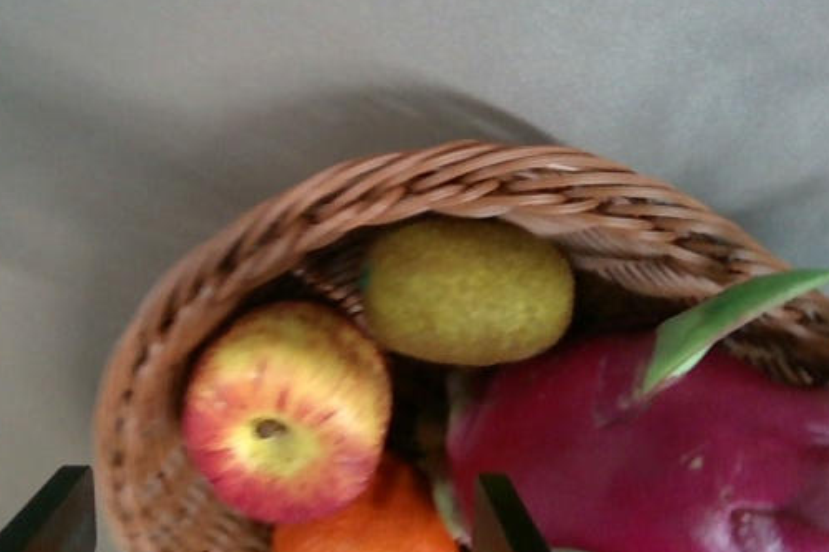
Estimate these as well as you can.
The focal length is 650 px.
To get my fingers lined up with the wicker basket at pixel (639, 237), which way and how far do I move sideways?
10.1 centimeters right.
To center the gripper's aim on the apple at pixel (289, 403), which vertical direction in the camera picture?
Up.
What's the camera depth reading for the wicker basket at pixel (639, 237)?
18.5 centimeters.
How much approach distance remains between the fingertips and the apple at pixel (289, 403)?
3.4 centimeters.
